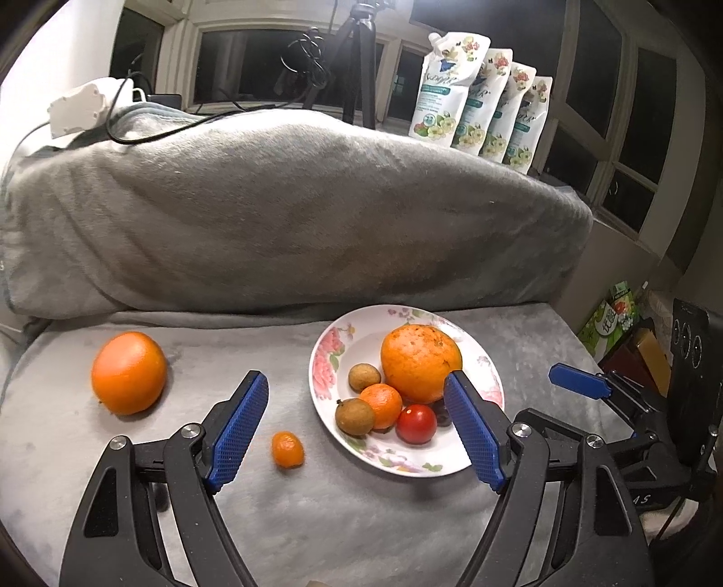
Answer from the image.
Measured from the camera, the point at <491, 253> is 317mm away.
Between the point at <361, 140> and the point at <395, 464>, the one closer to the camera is the point at <395, 464>.
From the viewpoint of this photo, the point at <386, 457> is 174mm away.
